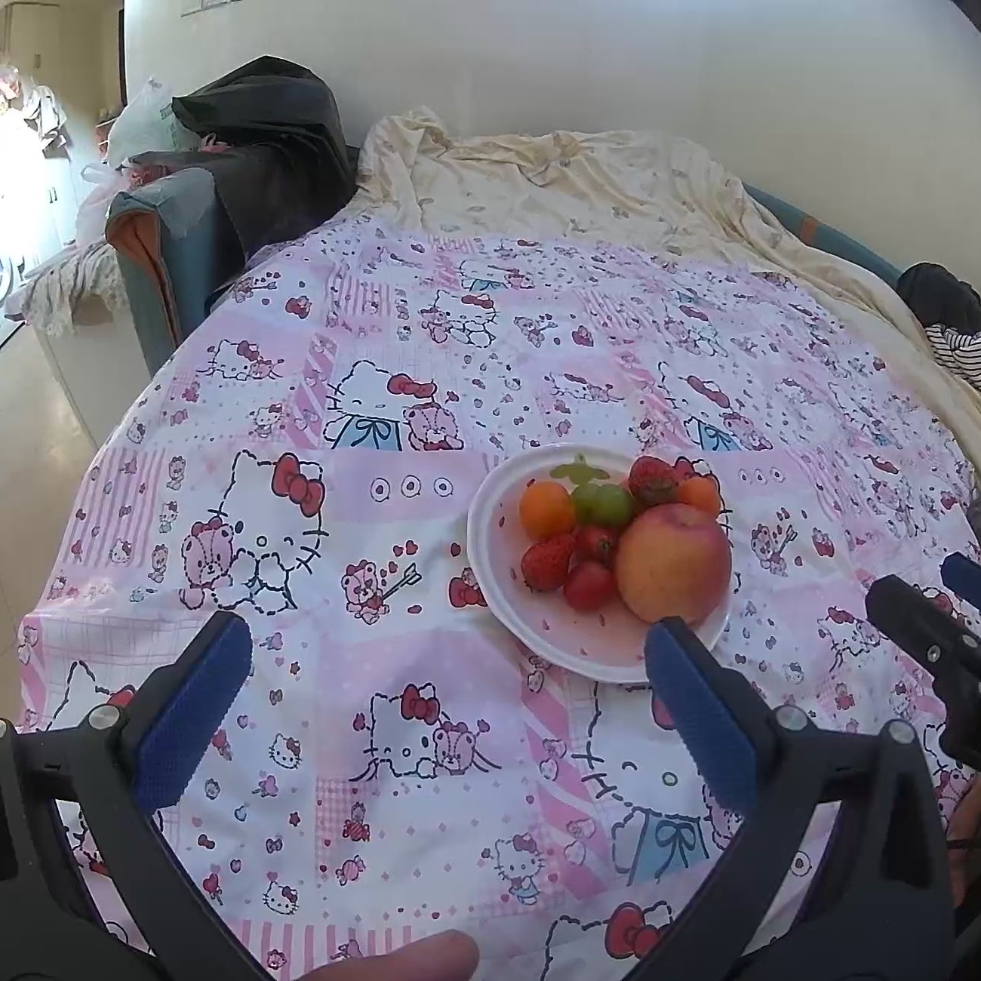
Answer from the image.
The estimated width of the strawberry located at (546, 564) is 3.1 centimetres.
In the comparison between the strawberry located at (546, 564) and the cartoon-cat bedsheet located at (404, 774), the closer to the camera is the cartoon-cat bedsheet.
